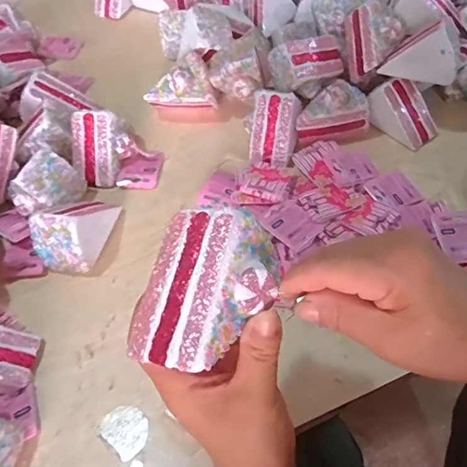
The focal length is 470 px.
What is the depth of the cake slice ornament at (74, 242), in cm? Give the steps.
Edges: (28, 220), (118, 220)
Physical size ~ 9.4 cm
Size in pixels = 118 - 28 = 90 px
Depth = focal length * physical size / size in pixels = 470 * 9.4 / 90 = 49.1 cm
